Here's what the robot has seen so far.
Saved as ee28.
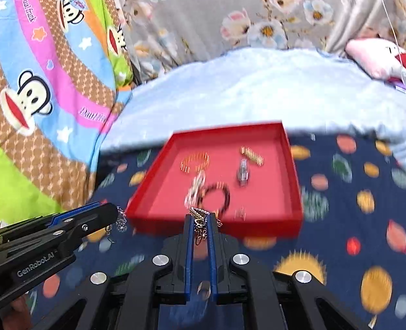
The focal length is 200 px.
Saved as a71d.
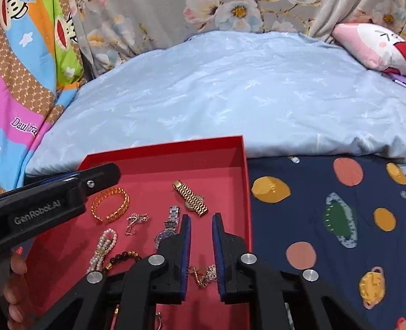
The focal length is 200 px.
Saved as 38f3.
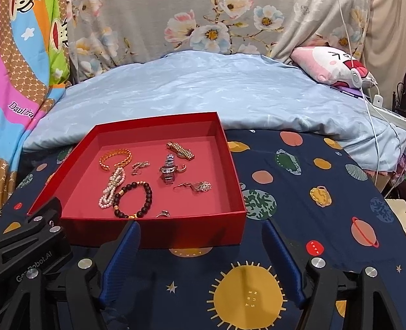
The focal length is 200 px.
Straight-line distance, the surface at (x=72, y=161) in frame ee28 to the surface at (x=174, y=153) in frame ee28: 311 mm.
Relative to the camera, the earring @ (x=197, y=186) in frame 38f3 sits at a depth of 267 mm.
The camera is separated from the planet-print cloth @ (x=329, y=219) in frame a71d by 180 mm.
